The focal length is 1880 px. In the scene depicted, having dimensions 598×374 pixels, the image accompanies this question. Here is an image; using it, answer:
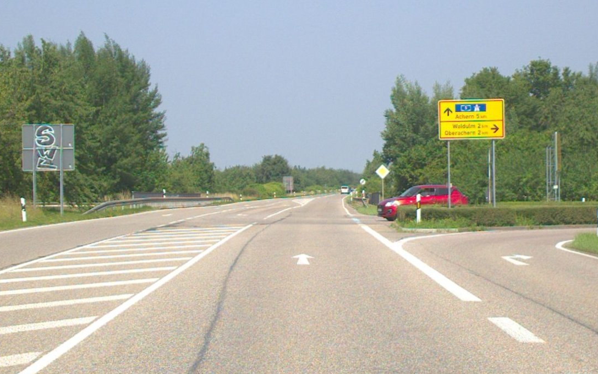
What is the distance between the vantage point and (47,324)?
1901cm

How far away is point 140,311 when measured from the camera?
69.0ft

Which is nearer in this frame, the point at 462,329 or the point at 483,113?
the point at 462,329

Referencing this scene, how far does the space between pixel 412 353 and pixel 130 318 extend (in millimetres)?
4594

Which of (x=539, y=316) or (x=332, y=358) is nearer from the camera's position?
(x=332, y=358)

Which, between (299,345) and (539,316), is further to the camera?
(539,316)

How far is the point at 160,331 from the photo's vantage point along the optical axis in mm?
18288

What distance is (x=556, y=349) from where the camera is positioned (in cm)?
1666

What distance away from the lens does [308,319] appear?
19.9 meters

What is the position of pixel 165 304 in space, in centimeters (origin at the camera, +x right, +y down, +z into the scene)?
(-157, 137, 2213)

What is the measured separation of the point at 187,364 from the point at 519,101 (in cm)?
4904

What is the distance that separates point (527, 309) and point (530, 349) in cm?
512

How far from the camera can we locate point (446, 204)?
2615 inches

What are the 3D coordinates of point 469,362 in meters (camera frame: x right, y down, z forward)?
(1.40, 1.43, 15.48)

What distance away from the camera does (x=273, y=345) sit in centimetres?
1688

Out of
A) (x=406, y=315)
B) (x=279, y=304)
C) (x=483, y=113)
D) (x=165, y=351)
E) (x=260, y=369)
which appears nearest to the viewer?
(x=260, y=369)

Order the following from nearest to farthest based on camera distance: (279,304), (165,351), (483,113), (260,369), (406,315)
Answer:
(260,369) → (165,351) → (406,315) → (279,304) → (483,113)

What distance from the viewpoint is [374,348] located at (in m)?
16.6

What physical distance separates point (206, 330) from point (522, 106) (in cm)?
4537

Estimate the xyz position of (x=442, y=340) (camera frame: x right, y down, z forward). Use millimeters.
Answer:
(1339, 1421, 17534)

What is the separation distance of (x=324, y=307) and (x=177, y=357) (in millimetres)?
6133

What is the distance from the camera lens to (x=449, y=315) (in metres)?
21.0

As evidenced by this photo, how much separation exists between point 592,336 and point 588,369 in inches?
119
